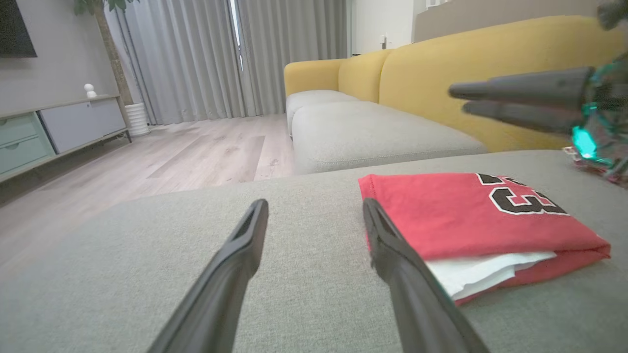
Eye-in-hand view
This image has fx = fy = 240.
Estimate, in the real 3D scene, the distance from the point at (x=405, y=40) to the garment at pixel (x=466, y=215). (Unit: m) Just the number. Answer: 1.95
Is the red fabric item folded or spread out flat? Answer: Folded
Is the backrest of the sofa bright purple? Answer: No, the sofa's backrest is yellow.
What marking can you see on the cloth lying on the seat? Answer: It has black numbering with a white outline printed on it.
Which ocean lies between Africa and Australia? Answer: The Indian Ocean lies between Africa and Australia.
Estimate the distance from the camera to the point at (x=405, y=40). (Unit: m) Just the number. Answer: 1.75
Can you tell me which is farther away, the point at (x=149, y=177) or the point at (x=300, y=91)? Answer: point at (x=300, y=91)
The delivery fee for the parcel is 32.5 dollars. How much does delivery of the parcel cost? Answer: 32.5 dollars
